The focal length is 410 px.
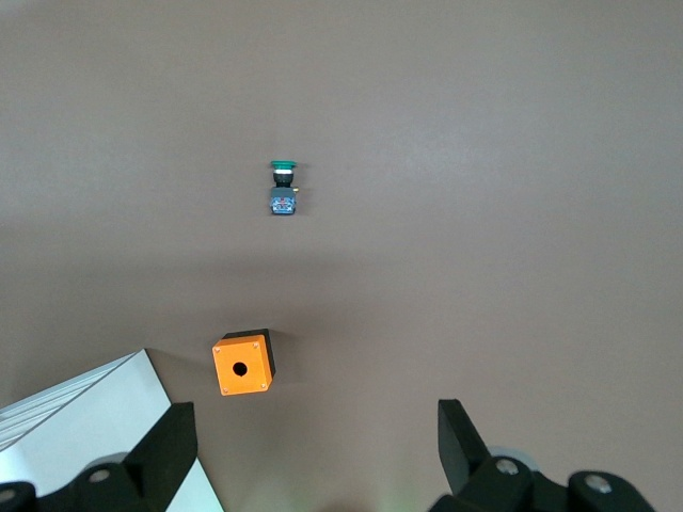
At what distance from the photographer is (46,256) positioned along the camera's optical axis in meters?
0.667

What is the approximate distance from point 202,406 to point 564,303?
2.015 ft

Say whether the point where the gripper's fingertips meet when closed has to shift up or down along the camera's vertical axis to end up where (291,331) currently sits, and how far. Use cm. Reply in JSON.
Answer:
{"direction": "down", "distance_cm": 5.9}

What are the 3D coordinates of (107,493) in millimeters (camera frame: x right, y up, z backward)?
(-56, -56, -96)

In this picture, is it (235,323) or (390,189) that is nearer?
(390,189)

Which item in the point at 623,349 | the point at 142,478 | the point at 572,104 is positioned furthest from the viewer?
the point at 623,349

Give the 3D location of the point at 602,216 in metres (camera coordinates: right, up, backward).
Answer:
(0.390, 0.063, -0.618)

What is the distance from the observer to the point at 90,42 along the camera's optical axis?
612 mm

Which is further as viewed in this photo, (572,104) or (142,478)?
(572,104)

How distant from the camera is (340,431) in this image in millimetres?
693

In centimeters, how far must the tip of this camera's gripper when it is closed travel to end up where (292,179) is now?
49.3

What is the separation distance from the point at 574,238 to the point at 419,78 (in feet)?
1.100

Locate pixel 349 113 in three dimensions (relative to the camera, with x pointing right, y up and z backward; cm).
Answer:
(0.8, 21.4, -61.2)

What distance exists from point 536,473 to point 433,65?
0.597 meters

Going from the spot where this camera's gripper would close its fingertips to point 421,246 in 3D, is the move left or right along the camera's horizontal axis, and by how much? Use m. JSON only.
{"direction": "right", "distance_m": 0.129}

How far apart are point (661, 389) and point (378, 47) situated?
27.31 inches

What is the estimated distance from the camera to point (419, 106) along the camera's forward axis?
1.986ft

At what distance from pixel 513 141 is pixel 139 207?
583 millimetres

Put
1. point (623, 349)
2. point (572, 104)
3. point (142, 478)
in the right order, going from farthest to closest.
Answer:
point (623, 349) → point (572, 104) → point (142, 478)

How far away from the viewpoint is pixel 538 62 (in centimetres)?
58.8

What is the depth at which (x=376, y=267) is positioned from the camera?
0.646 m

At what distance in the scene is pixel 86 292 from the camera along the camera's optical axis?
0.674 meters

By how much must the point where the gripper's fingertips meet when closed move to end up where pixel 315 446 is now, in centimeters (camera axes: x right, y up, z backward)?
(-3.8, -26.1, -53.6)

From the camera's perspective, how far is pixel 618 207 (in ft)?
2.016

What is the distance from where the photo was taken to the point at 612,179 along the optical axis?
0.609 m

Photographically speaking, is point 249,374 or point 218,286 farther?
point 218,286

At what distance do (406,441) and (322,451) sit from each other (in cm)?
14.2
